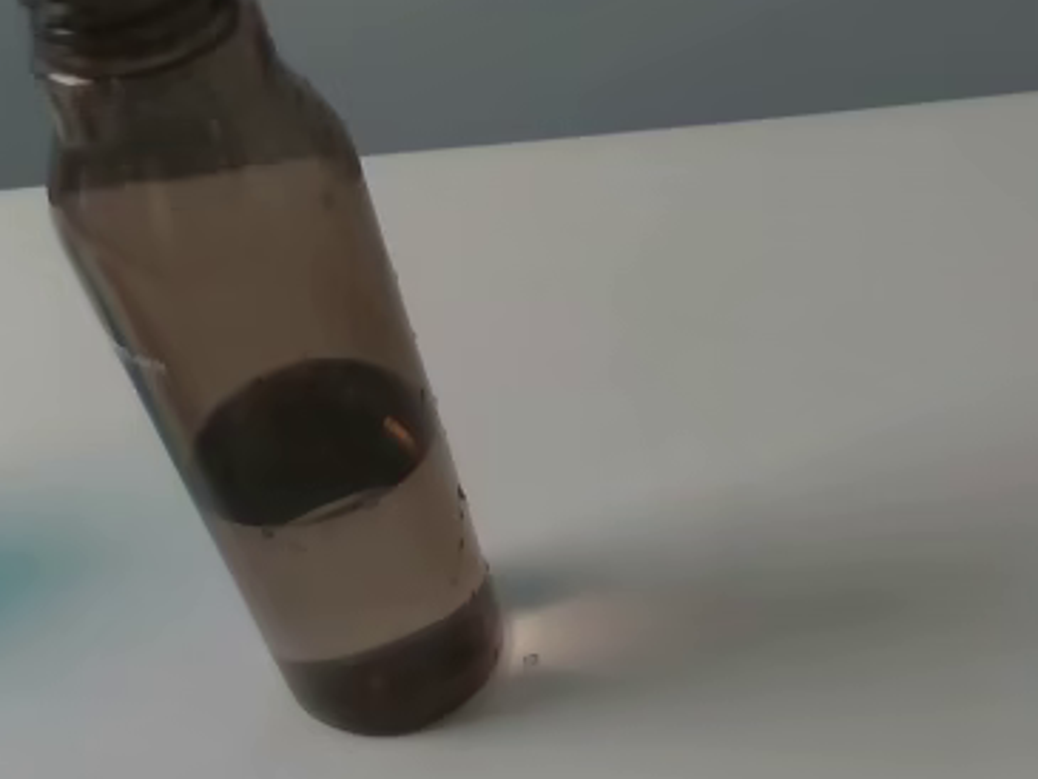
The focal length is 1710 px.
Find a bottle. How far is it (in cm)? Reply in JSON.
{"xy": [209, 200], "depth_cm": 35.8}
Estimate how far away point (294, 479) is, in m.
0.403
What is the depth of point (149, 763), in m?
0.450
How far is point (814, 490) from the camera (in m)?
0.505
